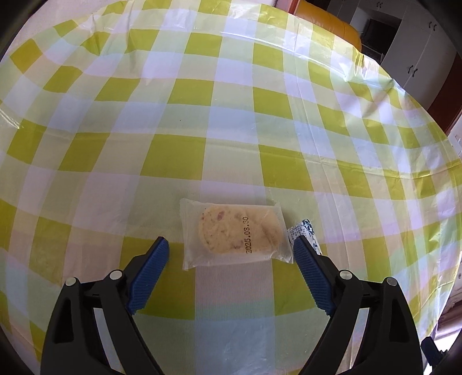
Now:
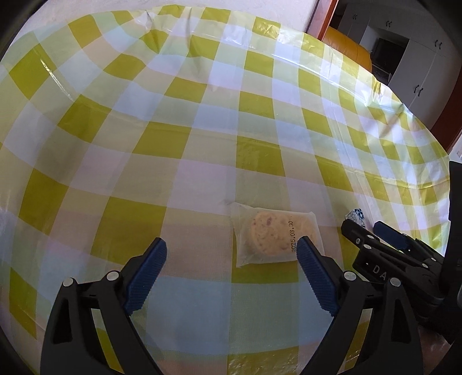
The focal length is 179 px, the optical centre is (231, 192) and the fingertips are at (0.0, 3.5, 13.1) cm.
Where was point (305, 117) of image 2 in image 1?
[256, 98]
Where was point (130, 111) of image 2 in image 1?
[61, 125]
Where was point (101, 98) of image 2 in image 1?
[39, 117]
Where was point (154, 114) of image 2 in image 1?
[81, 123]
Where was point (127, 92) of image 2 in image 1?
[60, 106]
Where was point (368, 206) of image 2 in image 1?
[335, 208]
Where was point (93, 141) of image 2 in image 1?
[32, 162]
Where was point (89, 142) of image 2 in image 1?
[29, 164]
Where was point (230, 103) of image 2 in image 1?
[160, 96]
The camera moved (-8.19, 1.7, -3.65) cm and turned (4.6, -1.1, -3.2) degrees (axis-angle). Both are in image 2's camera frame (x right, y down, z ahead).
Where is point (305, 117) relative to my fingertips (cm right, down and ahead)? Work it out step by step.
Match in image 1: (256, 98)
Lens distortion: too large to triangulate
Estimated depth ≈ 27.0 cm
Right of the camera ≈ 12.8 cm
Down from the camera ≈ -12.9 cm
From the fingertips = (right, down, depth) - fingertips = (12.8, -12.9, 27.0) - (0.0, 3.5, 13.1) = (12.8, -16.4, 13.9) cm
If I closed now, would that point be between the fingertips? no
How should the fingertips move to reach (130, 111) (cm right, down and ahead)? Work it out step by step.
Match in image 1: (61, 125)
Lens distortion: too large to triangulate
Estimated depth ≈ 18.4 cm
Right of the camera ≈ -12.9 cm
Down from the camera ≈ -10.3 cm
From the fingertips = (right, down, depth) - fingertips = (-12.9, -10.3, 18.4) - (0.0, 3.5, 13.1) = (-12.9, -13.8, 5.3) cm
If I closed now, would that point be between the fingertips? no
